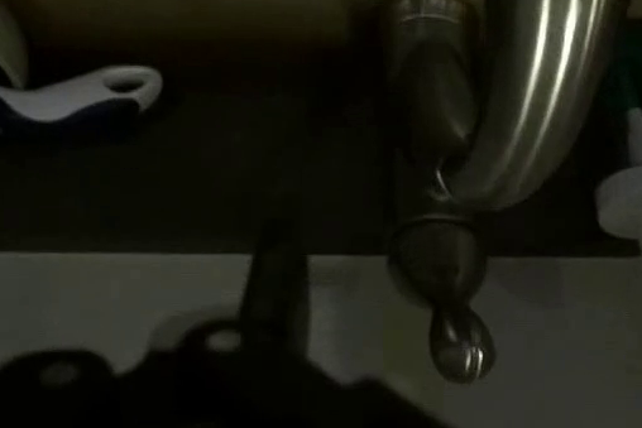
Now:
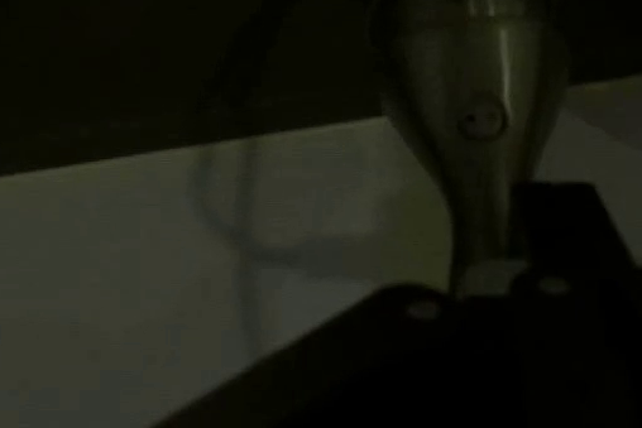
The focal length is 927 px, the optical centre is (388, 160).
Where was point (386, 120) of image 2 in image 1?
[383, 261]
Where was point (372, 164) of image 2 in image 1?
[365, 285]
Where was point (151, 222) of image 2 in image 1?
[227, 298]
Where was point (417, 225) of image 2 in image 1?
[387, 327]
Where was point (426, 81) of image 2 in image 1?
[414, 277]
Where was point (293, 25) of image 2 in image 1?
[331, 189]
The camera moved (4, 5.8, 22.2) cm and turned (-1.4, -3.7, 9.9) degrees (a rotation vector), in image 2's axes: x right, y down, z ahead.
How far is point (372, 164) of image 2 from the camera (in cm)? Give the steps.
Same point in image 1: (365, 285)
Lens distortion: small
With the camera's turn undone = (365, 285) rotated by (1.4, 3.7, -9.9) degrees = (444, 259)
Disparity in y = 259 - 164 = 95 px
Pixels from centre = 259 - 160 = 99 px
Depth = (focal length * move down - pixels from centre * move ahead) / disparity = (927 * 5.8 - 99 * 22.2) / 95 = (5376.6 - 2197.8) / 95 = 3178.8 / 95 = 33.5 cm
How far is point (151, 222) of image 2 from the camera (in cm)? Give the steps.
Same point in image 1: (227, 298)
Lens distortion: small
With the camera's turn undone = (227, 298) rotated by (1.4, 3.7, -9.9) degrees = (312, 294)
Disparity in x = 312 - 151 = 161 px
Pixels from centre = 312 - 388 = -76 px
Depth = (focal length * move right - pixels from centre * move ahead) / disparity = (927 * 4 - (-76) * 22.2) / 161 = (3708 - (-1687.2)) / 161 = 5395.2 / 161 = 33.5 cm
